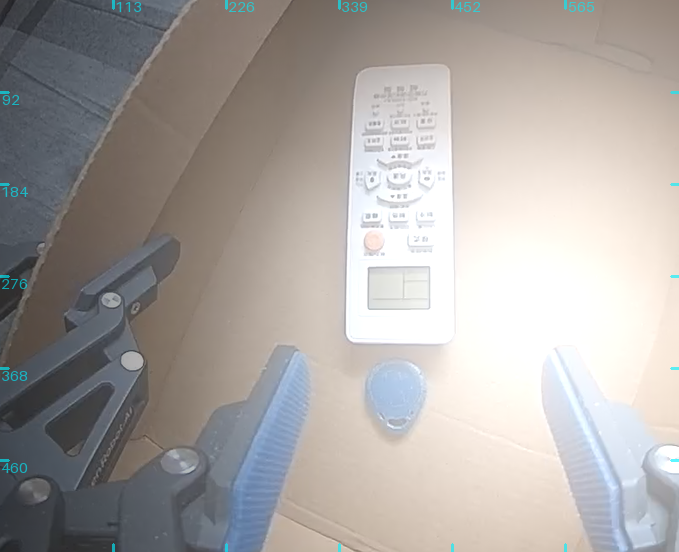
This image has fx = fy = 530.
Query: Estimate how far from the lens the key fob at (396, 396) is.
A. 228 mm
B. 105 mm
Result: A.
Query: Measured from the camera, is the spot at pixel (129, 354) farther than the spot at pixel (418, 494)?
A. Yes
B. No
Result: B.
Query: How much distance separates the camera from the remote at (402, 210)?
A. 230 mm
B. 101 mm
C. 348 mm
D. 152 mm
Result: A.
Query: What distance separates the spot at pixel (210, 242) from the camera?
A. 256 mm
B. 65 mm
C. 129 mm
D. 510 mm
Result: A.
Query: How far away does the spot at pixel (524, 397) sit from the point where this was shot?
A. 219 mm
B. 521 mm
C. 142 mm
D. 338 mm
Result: A.
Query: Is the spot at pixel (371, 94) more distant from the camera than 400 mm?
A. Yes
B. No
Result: B.
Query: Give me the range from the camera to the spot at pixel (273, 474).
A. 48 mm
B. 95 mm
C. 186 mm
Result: B.
